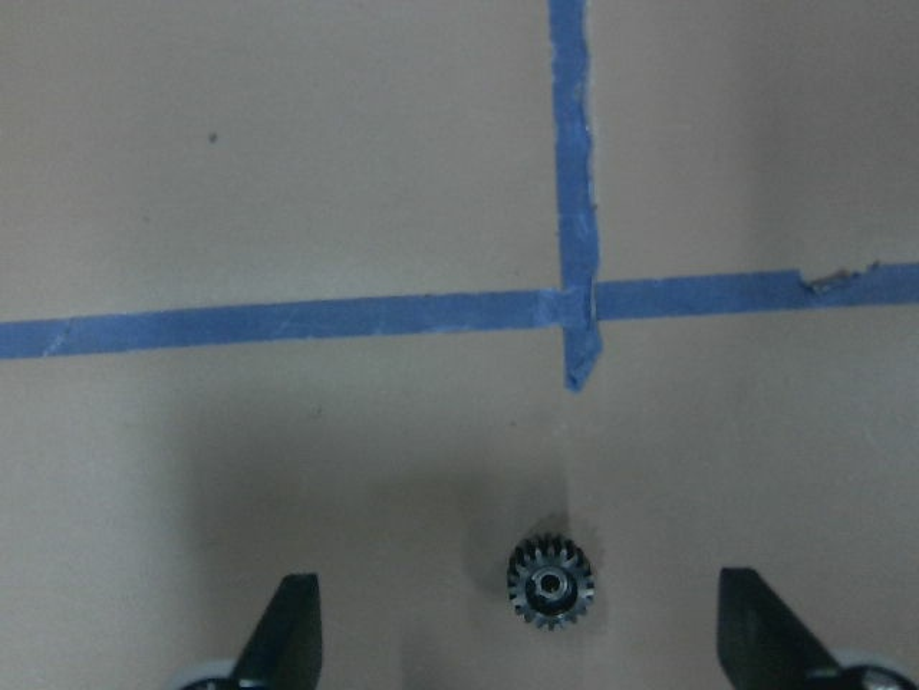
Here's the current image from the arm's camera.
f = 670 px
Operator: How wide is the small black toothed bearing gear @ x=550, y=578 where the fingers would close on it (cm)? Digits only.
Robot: 2.1
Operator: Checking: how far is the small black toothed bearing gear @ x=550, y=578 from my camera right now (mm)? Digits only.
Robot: 173
